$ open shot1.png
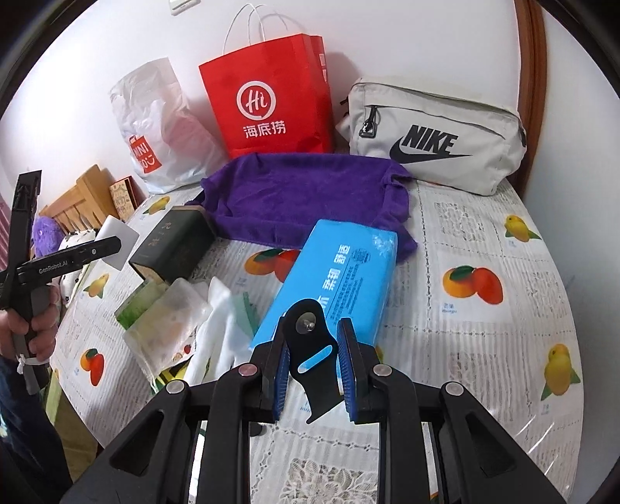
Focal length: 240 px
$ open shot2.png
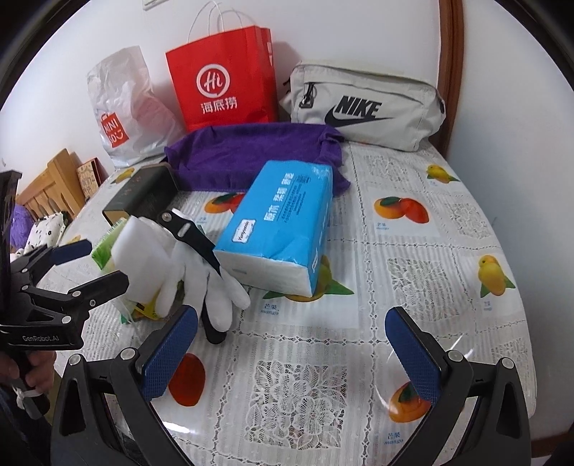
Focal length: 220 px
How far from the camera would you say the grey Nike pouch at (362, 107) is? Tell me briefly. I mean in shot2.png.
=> Somewhere near 37 cm.
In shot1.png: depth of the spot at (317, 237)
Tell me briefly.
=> About 24 cm.
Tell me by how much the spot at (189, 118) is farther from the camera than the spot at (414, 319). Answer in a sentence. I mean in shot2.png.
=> The gap is 27 cm.
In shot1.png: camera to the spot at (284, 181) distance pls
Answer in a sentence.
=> That's 43 cm.
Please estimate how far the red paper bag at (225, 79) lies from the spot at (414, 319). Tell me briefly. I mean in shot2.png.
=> Around 54 cm.
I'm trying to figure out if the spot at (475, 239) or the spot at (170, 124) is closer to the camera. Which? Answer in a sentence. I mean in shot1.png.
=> The spot at (475, 239) is nearer.
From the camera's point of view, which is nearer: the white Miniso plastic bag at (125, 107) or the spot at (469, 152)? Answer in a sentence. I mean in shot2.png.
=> Pretty sure it's the white Miniso plastic bag at (125, 107).
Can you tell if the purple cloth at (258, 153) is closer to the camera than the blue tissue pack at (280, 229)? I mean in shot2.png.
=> no
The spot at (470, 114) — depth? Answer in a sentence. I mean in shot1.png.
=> The depth is 28 cm.
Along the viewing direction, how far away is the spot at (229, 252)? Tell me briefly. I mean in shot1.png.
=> 33 cm, roughly.
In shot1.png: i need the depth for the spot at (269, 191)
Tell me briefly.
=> Roughly 41 cm.
